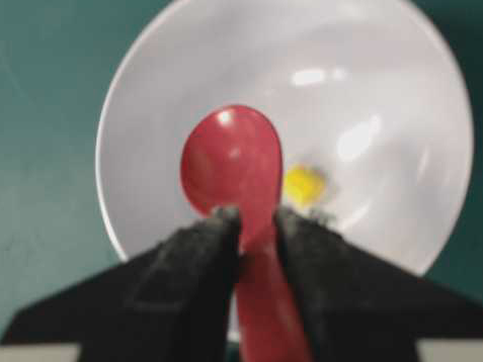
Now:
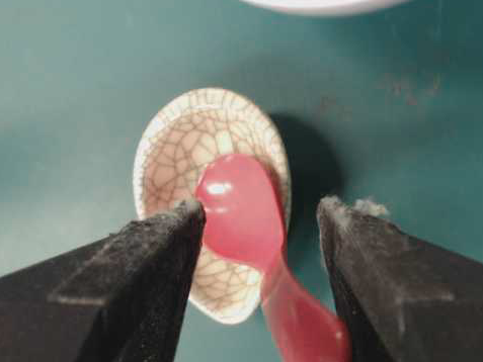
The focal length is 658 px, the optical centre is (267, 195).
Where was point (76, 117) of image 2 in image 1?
hidden
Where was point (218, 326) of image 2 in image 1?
out of view
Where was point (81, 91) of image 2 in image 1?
hidden
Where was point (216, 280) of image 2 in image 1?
out of view
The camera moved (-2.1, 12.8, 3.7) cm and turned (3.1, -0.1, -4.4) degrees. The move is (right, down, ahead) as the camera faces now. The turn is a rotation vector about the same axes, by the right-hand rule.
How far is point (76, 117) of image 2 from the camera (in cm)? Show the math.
In image 1: hidden, so can't triangulate
Depth by eye ≈ 30.4 cm
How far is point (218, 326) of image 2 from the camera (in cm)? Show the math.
In image 1: out of view, so can't triangulate
Depth by eye ≈ 26.7 cm
